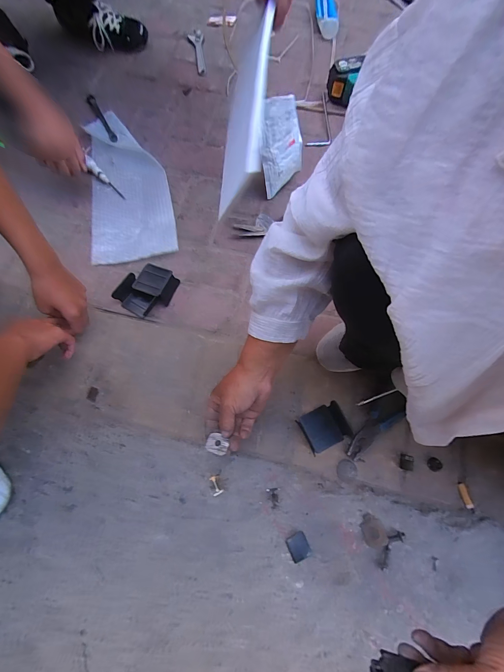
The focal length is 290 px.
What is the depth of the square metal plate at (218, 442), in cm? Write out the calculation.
Edge pixels: (205, 444), (229, 444)
Physical size parallel to the image plane: about 3.7 cm
Apparent size = 229 - 205 = 24 px
Depth = focal length * physical size / apparent size = 290 * 3.7 / 24 = 44.7 cm
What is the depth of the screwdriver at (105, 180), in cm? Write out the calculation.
Edge pixels: (85, 154), (123, 199)
Physical size parallel to the image plane: about 14.7 cm
Apparent size = sqrt((123 - 85)^2 + (199 - 154)^2) = 59 px
Depth = focal length * physical size / apparent size = 290 * 14.7 / 59 = 72.3 cm
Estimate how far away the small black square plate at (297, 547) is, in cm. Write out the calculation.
Edge pixels: (292, 532), (304, 560)
Physical size parallel to the image plane: about 4.9 cm
Apparent size = sqrt((304 - 292)^2 + (560 - 532)^2) = 30 px
Depth = focal length * physical size / apparent size = 290 * 4.9 / 30 = 47.4 cm
